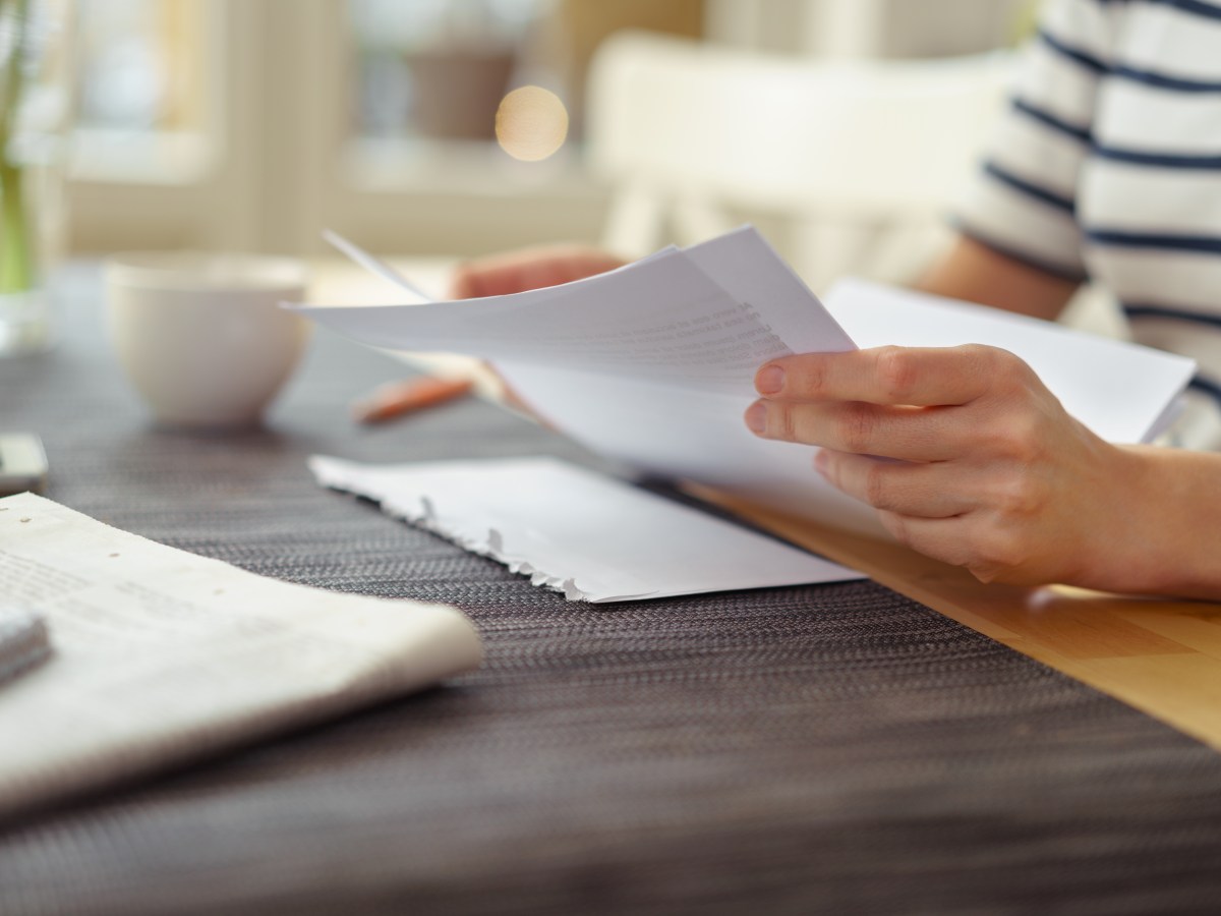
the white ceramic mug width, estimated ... 10 cm.
